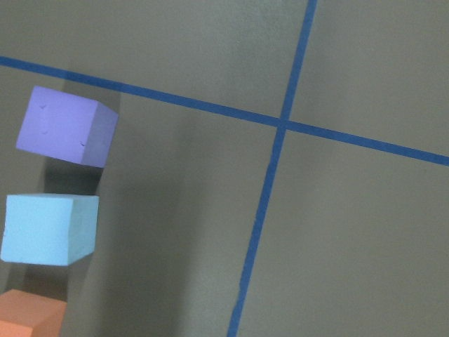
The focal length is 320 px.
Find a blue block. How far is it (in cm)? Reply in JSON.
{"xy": [50, 228], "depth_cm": 27.7}
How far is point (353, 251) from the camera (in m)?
0.350
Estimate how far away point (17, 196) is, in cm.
27.4
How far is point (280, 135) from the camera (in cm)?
35.5
